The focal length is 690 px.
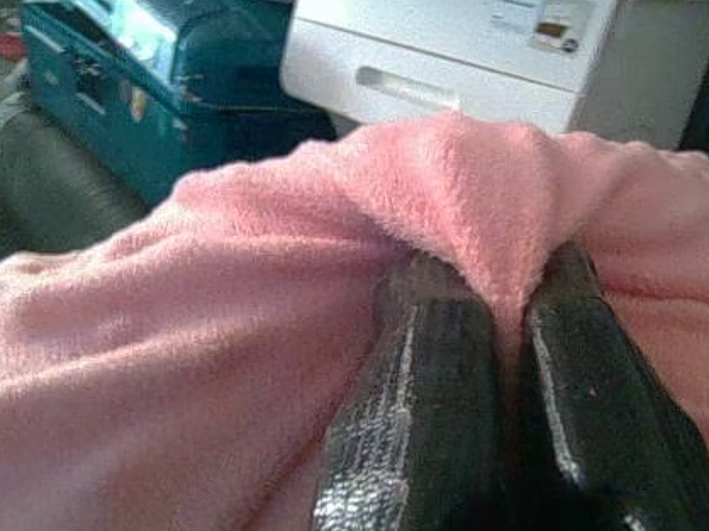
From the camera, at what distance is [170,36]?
74.6cm

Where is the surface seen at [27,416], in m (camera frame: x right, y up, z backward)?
(-0.041, -0.019, -0.092)

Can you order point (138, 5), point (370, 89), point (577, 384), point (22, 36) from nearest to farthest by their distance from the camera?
point (577, 384), point (370, 89), point (138, 5), point (22, 36)

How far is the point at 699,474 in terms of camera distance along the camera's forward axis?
58 mm

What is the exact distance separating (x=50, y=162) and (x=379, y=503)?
3.471ft

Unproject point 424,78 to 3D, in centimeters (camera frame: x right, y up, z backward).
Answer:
(6.6, 17.2, -61.6)

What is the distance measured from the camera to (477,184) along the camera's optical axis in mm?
92

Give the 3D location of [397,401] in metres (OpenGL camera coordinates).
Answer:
(0.004, -0.013, -0.064)

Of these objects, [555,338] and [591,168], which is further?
[591,168]

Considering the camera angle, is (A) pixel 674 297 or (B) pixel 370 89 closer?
(A) pixel 674 297

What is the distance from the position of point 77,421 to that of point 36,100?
1.126m

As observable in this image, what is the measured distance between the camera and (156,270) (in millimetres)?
110

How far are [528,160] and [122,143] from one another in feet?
2.774

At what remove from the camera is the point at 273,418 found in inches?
3.80

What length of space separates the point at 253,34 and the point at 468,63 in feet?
0.928

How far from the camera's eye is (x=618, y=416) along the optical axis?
61mm

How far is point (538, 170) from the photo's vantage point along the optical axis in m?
0.098

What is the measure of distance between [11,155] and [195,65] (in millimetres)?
500

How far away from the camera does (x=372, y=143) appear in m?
0.112

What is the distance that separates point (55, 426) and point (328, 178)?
52mm

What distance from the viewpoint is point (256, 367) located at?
100mm

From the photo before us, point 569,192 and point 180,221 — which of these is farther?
point 180,221

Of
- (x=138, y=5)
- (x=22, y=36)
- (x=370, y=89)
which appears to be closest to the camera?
(x=370, y=89)
